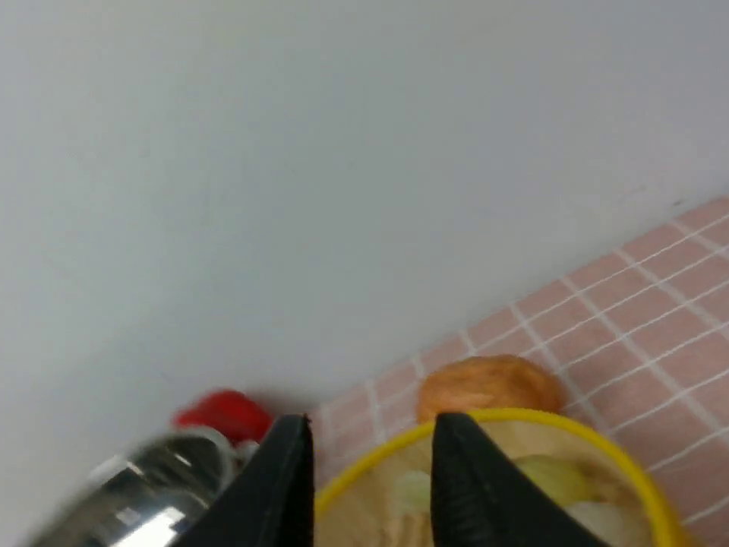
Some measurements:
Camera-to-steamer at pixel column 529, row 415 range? ~13.3 in
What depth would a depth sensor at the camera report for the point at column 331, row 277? ~23.3 in
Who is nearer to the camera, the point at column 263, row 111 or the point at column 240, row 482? The point at column 240, row 482
